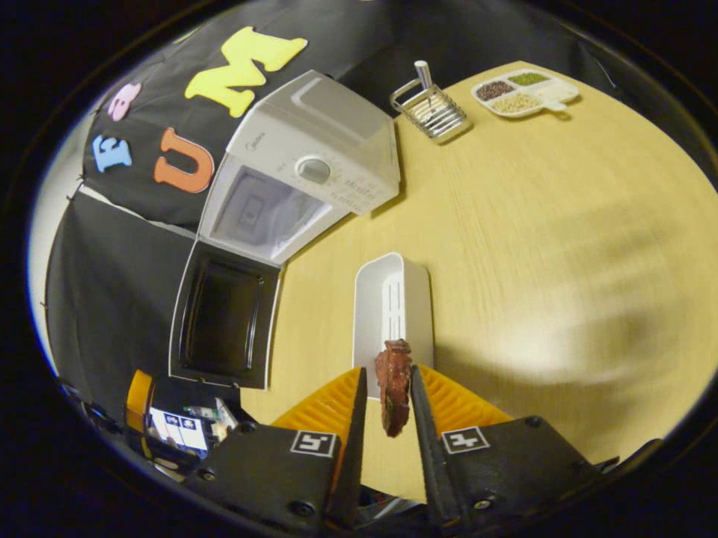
Between the bench at x=570, y=246 and the white dish at x=392, y=306, the distance is 18.9 cm.
Between the door at x=226, y=317 and the white dish at x=392, y=306, the more distant from the lens is the door.
The estimated distance from the microwave at x=304, y=172 to the surface at x=306, y=404 is 26.8 cm.
